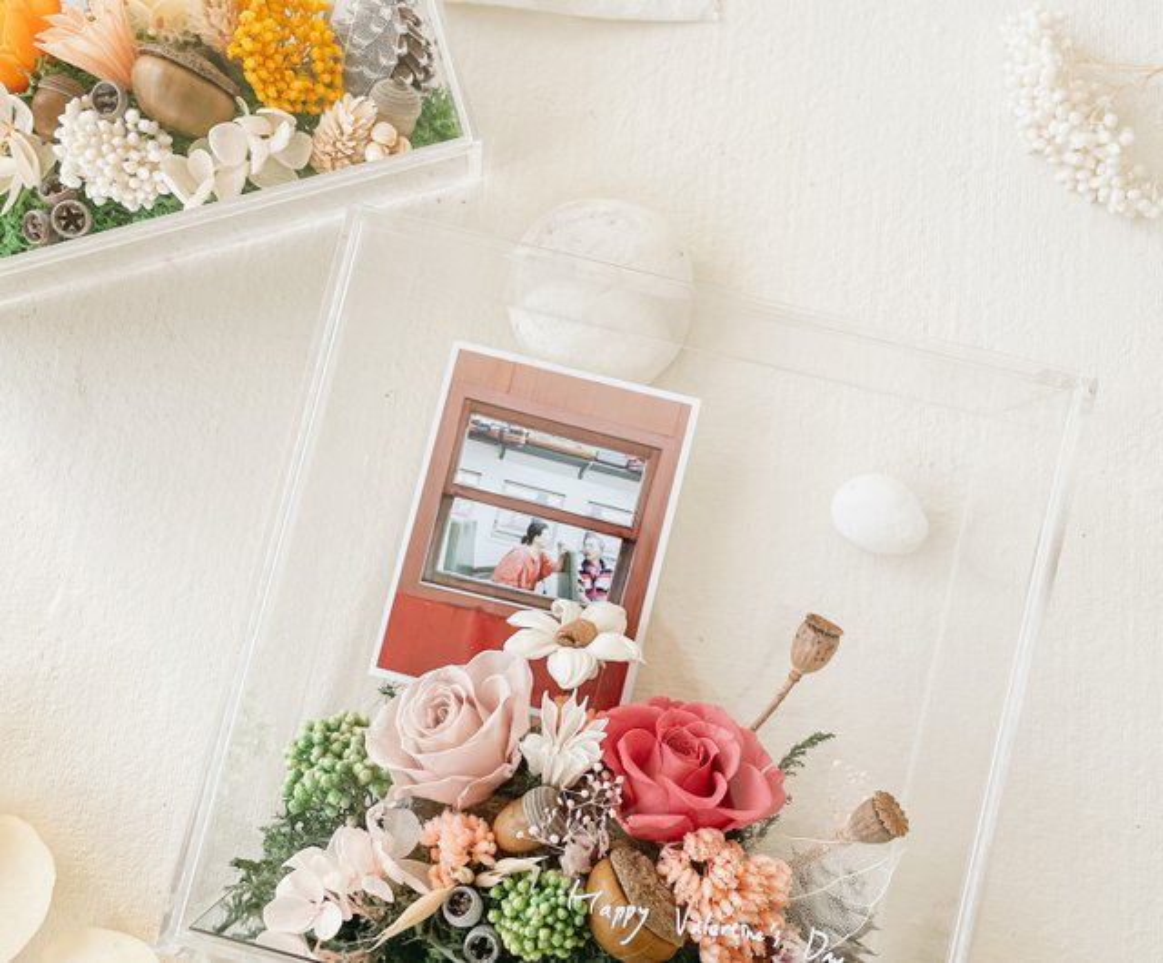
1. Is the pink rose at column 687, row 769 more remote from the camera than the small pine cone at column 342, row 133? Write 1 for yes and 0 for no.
0
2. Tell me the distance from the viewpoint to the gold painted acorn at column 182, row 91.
44.9 cm
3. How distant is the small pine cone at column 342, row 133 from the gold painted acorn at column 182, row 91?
4.5 cm
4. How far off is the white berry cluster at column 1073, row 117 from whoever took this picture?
50.1 cm
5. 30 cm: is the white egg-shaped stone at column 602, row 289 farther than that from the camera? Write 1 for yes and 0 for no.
1
